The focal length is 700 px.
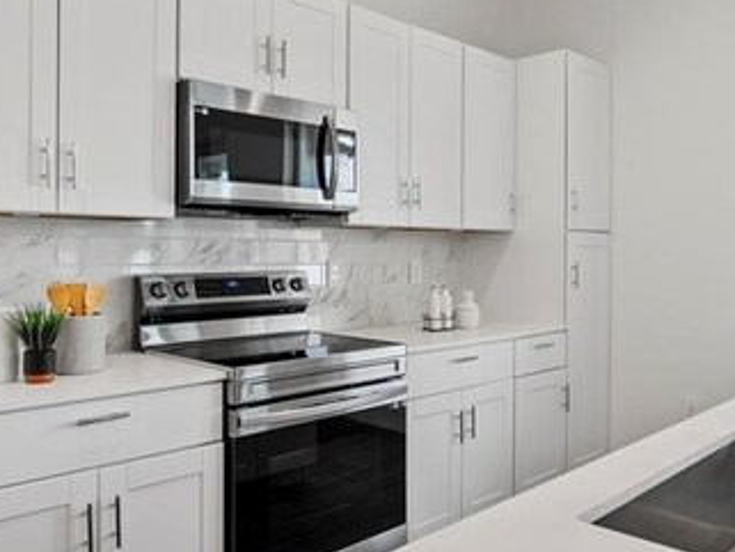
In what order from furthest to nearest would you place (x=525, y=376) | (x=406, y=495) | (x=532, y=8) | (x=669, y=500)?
(x=532, y=8) → (x=525, y=376) → (x=406, y=495) → (x=669, y=500)

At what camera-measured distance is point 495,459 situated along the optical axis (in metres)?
3.16

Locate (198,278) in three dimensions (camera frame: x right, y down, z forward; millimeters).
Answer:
(-646, 7, 2670)

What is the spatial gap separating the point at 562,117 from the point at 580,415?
1.52 meters

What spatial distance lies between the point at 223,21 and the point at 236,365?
121cm

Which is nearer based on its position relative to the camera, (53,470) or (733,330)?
(53,470)

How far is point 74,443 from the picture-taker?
5.84ft

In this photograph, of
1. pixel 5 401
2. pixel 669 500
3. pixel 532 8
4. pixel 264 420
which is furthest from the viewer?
pixel 532 8

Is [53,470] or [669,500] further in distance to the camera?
[53,470]

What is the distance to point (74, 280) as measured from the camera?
2372 millimetres

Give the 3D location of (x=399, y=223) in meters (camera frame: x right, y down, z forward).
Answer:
(0.14, -0.24, 3.13)

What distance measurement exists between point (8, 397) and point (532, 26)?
3543 millimetres

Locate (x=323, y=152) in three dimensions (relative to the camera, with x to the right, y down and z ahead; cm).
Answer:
(-17, -48, 271)

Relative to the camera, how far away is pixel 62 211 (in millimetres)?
2077

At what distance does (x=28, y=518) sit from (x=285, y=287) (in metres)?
1.45

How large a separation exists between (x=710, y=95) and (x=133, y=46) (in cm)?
270

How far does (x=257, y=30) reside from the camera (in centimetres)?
254

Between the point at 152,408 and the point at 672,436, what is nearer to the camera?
the point at 672,436

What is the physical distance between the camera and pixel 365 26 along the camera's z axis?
9.65 feet

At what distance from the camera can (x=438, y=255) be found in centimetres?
379

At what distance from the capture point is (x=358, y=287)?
3.37 metres

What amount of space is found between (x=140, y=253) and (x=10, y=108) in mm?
731

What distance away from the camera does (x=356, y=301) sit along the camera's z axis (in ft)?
11.0
